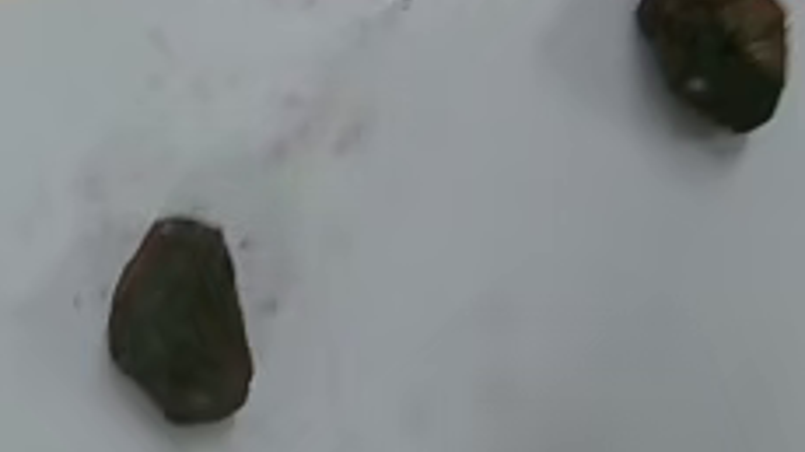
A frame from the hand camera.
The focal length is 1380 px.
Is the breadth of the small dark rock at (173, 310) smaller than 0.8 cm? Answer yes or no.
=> no
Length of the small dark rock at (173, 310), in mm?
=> 29 mm
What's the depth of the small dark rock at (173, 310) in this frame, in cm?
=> 19.1 cm
